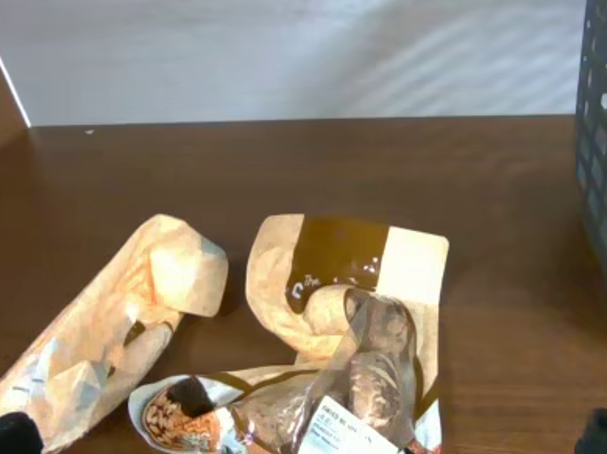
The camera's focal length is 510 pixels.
Looking at this photo, which direction (right or left) should the gripper shift to avoid the brown-and-cream pouch near (350,269)? Format: JSON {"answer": "left"}
To reach the brown-and-cream pouch near (350,269), does the beige paper bag near (94,339) need to go left or right, judging by the image? Format: JSON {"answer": "right"}
Image-space vertical direction needed to move the brown-and-cream pouch near (350,269) onto the beige paper bag near (94,339): up or down? Format: JSON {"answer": "down"}
